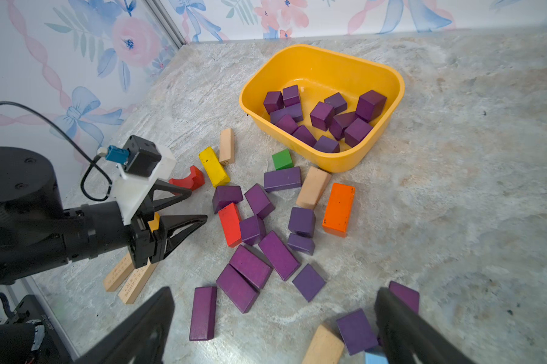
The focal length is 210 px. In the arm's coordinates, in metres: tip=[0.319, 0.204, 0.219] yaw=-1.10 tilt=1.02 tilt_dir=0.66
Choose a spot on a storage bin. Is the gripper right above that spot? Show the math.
Storage bin: at (331, 69)
Going straight down, the gripper lands at: (327, 306)
Error right in the image ≈ 0.053 m
Error up in the image ≈ 0.356 m
Image right, in the arm's axes = (cos(yaw), sin(yaw)) = (cos(-1.10), sin(-1.10)) = (0.454, -0.891)
Image up, in the arm's axes = (-sin(yaw), cos(yaw)) = (0.891, 0.454)
Move = error right × image right + error up × image up = 0.053 × (0.454, -0.891) + 0.356 × (0.891, 0.454) = (0.341, 0.114) m
Goal = tip + move = (0.319, 0.204) + (0.341, 0.114) = (0.660, 0.318) m
Distance to move = √(0.341² + 0.114²) = 0.360 m
Lined up (within 0.02 m)? 0.360 ≥ 0.02, so no
